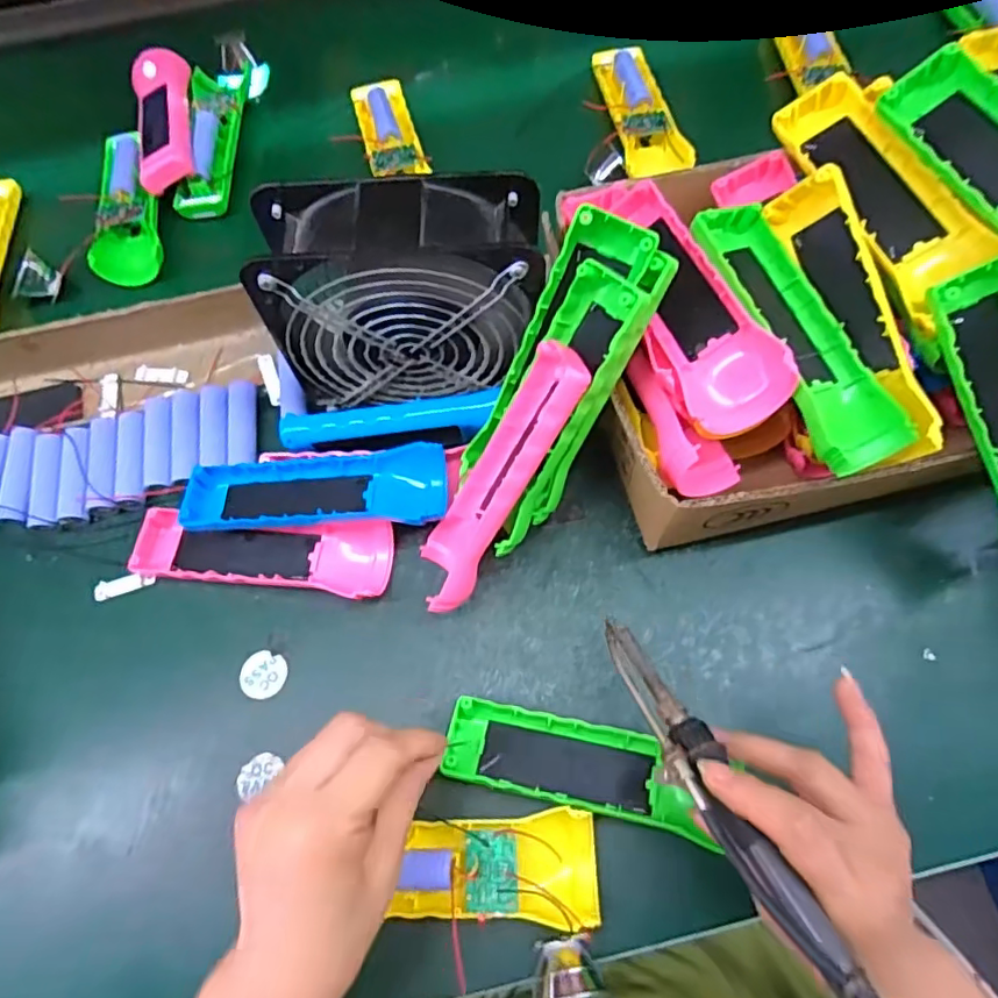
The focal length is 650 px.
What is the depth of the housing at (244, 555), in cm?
39.9
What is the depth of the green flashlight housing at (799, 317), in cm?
33.6
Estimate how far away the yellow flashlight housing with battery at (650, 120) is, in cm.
52.5
